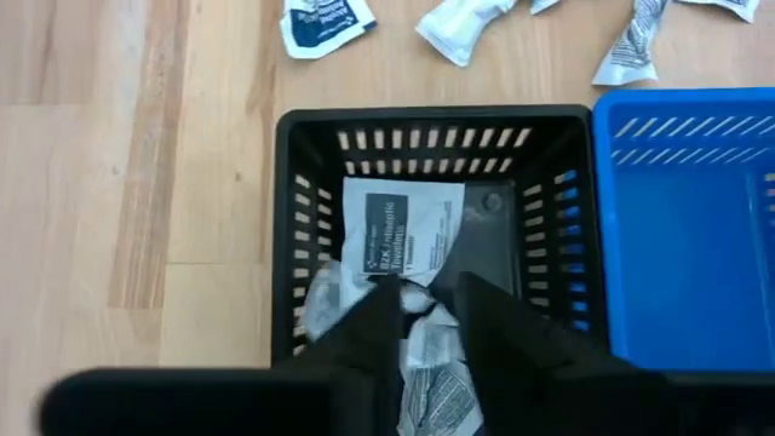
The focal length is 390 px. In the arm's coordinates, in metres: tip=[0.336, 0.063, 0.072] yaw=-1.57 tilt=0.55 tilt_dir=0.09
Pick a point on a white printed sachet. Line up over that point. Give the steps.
White printed sachet: at (392, 233)
Going straight down, the gripper lands at: (421, 290)
Error right in the image ≈ -0.012 m
Error up in the image ≈ 0.025 m
Image right, in the arm's axes = (cos(yaw), sin(yaw)) = (cos(-1.57), sin(-1.57)) = (0.001, -1.000)
Image up, in the arm's axes = (-sin(yaw), cos(yaw)) = (1.000, 0.001)
Move = error right × image right + error up × image up = -0.012 × (0.001, -1.000) + 0.025 × (1.000, 0.001) = (0.025, 0.012) m
New position = tip + move = (0.336, 0.063) + (0.025, 0.012) = (0.361, 0.075) m
Length of the move = √(0.025² + 0.012²) = 0.028 m
Lined up before moving (within 0.02 m)? 0.028 ≥ 0.02, so no
